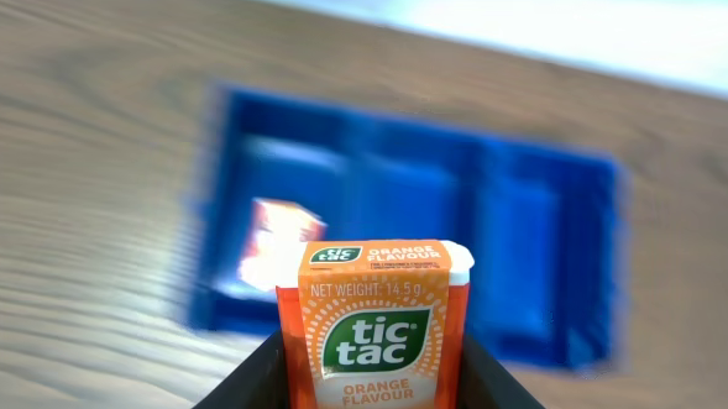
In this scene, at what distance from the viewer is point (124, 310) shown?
0.303 meters

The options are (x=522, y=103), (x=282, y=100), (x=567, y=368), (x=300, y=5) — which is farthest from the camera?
(x=522, y=103)

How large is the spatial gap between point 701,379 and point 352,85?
430mm

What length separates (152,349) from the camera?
30.2 cm

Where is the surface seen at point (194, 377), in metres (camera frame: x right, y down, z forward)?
(-0.129, 0.132, 0.304)

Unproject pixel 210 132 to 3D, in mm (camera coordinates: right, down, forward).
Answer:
(-128, -60, 335)

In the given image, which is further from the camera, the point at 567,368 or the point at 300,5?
the point at 300,5

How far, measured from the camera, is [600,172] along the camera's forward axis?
29.4cm

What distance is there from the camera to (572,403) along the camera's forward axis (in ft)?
1.147

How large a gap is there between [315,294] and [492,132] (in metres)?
0.341

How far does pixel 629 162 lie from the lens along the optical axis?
1.302 ft

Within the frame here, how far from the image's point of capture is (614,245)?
0.286 m

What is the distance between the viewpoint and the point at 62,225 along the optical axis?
0.306m

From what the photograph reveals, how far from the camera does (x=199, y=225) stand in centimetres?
26.5

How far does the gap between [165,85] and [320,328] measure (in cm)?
32.8

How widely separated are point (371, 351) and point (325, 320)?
0.035 feet

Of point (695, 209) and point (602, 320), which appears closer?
point (602, 320)

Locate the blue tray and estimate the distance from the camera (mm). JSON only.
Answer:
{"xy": [406, 199], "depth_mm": 347}
